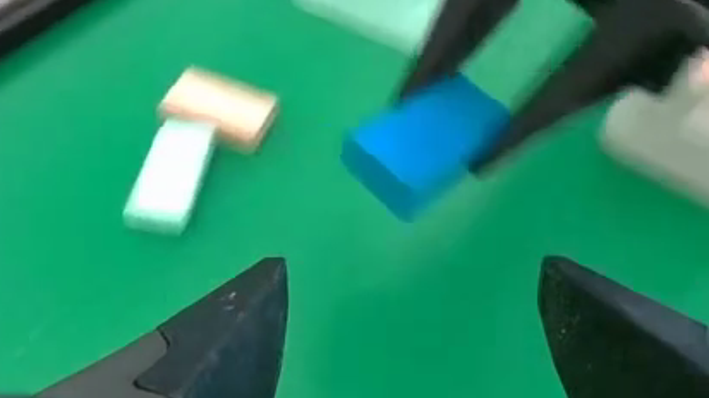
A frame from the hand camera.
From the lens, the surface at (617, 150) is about 37.7 centimetres away.
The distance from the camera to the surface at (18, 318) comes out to 26.4 centimetres.
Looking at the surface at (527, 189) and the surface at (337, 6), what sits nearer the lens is the surface at (527, 189).
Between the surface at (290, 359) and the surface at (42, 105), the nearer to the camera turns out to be the surface at (290, 359).
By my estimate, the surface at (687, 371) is 6.5 centimetres from the camera.
